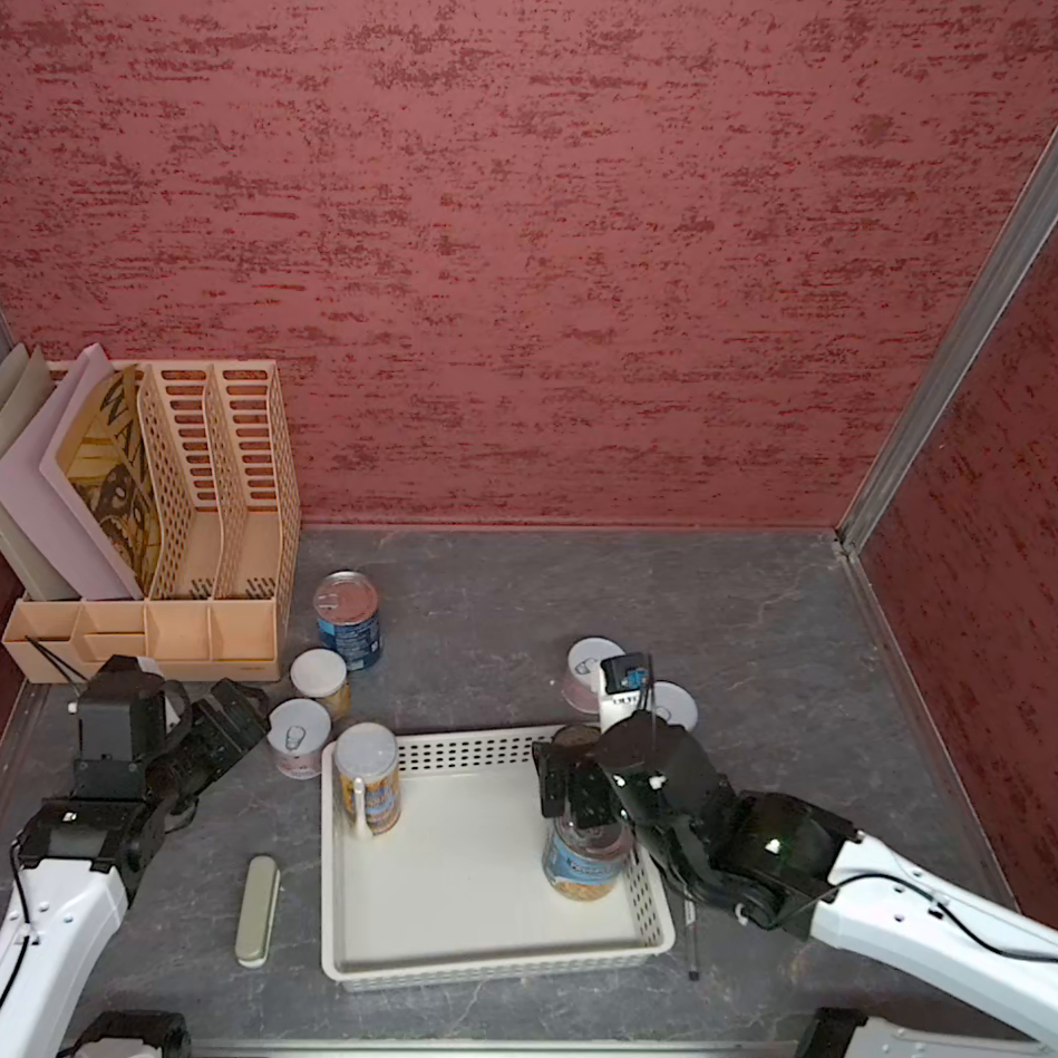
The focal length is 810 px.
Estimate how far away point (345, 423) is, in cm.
112.0
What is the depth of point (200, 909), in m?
0.871
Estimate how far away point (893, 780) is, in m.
0.982
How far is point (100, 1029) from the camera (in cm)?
66.0
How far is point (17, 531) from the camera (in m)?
0.935
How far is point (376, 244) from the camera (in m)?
0.922
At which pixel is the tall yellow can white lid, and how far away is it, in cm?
(366, 750), 83.4 cm
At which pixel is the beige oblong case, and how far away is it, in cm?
(263, 876), 85.7 cm
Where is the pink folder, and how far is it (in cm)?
(35, 481), 88.1 cm
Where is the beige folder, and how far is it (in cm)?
(25, 378), 96.6 cm
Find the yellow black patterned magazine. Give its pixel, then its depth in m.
(113, 464), 1.014 m
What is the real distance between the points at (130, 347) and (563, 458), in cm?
60.6
